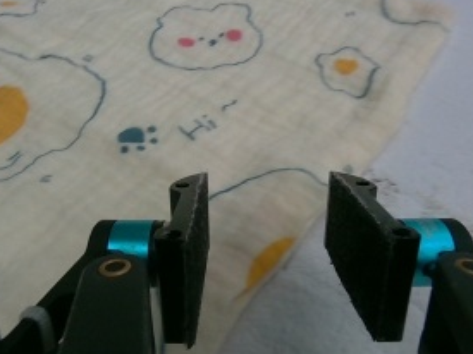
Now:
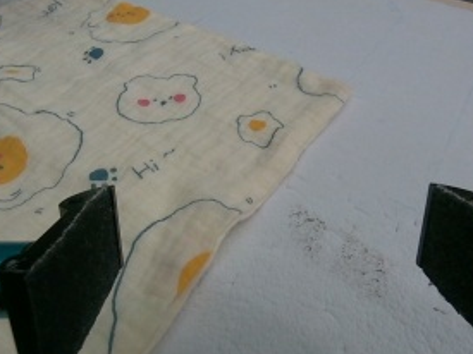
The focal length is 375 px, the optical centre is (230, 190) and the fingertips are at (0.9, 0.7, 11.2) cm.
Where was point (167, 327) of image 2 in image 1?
[231, 327]
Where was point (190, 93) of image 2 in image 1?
[245, 28]
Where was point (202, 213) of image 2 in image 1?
[285, 187]
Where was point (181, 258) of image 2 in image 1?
[254, 242]
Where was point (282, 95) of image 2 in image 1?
[366, 25]
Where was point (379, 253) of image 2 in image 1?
[470, 223]
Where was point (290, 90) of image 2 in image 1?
[374, 19]
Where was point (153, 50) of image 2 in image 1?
out of view
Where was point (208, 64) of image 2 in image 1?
out of view
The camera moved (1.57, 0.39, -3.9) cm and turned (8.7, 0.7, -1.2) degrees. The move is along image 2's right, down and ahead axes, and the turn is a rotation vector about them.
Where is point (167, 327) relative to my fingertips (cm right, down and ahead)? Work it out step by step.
In image 1: (231, 327)
Lens distortion: small
Without the rotation = (231, 327) rotated by (-8.7, -0.7, 1.2) degrees = (223, 396)
Parallax in y = 396 - 327 = 69 px
Pixels from centre = 396 - 190 = 206 px
Depth = (focal length * move down - pixels from centre * move ahead) / parallax = (375 * 0.39 - 206 * (-3.9)) / 69 = (146.25 - (-803.4)) / 69 = 949.65 / 69 = 13.8 cm
Right of the camera = (x - centre x) * depth / focal length = (167 - 230) * 13.8 / 375 = -2.3 cm
Down from the camera = (y - centre y) * depth / focal length = (327 - 190) * 13.8 / 375 = 5.0 cm
Offset = (right, down, depth) - fingertips = (-2.3, 5.0, 13.8) - (0.9, 0.7, 11.2) = (-3.2, 4.3, 2.6) cm
Between the fingers? no
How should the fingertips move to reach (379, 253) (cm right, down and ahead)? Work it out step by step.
In image 1: (470, 223)
Lens distortion: small
Without the rotation = (470, 223) rotated by (-8.7, -0.7, 1.2) degrees = (468, 286)
Parallax in x = 468 - 379 = 89 px
Pixels from centre = 468 - 230 = 238 px
Depth = (focal length * move right - pixels from centre * move ahead) / parallax = (375 * 1.57 - 238 * (-3.9)) / 89 = (588.75 - (-928.2)) / 89 = 1516.95 / 89 = 17.0 cm
Right of the camera = (x - centre x) * depth / focal length = (379 - 230) * 17.0 / 375 = 6.8 cm
Down from the camera = (y - centre y) * depth / focal length = (253 - 190) * 17.0 / 375 = 2.9 cm
Offset = (right, down, depth) - fingertips = (6.8, 2.9, 17.0) - (0.9, 0.7, 11.2) = (5.9, 2.2, 5.8) cm
Between the fingers? no
